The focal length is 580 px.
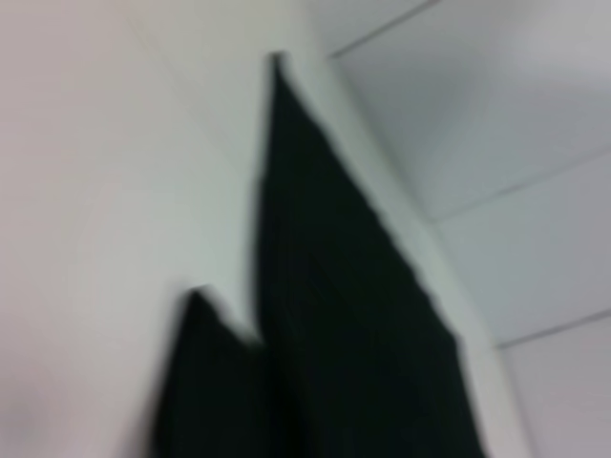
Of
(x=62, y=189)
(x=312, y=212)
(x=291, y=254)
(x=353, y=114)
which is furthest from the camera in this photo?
(x=353, y=114)

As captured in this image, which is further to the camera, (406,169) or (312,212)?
(406,169)

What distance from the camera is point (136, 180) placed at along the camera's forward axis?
0.299 meters

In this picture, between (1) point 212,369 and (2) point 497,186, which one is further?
(2) point 497,186

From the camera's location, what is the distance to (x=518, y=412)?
1.196 meters

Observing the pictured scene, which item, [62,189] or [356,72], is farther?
[356,72]

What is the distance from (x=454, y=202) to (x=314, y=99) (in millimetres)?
460

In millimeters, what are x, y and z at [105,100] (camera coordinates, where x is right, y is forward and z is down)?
(-100, 304, -69)

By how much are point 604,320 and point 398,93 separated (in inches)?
26.26

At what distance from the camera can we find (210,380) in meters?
0.283

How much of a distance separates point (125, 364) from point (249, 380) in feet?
0.317

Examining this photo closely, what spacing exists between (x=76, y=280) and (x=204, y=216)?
126 mm

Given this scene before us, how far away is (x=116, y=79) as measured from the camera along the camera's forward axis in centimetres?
32.4

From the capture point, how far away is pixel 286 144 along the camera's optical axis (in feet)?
1.779

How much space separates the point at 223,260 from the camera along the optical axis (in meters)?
0.346

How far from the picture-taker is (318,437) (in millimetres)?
341

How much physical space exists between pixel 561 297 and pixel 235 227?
1.028 metres

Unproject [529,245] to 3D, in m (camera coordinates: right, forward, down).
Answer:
(0.449, 1.144, 0.026)

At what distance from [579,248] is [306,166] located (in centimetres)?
78.4

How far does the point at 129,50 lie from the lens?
13.78 inches

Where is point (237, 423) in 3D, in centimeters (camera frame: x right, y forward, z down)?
(-3.0, 28.9, 9.5)

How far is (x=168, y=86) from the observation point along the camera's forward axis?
0.379m

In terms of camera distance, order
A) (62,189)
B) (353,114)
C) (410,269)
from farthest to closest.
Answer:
(353,114) > (410,269) > (62,189)
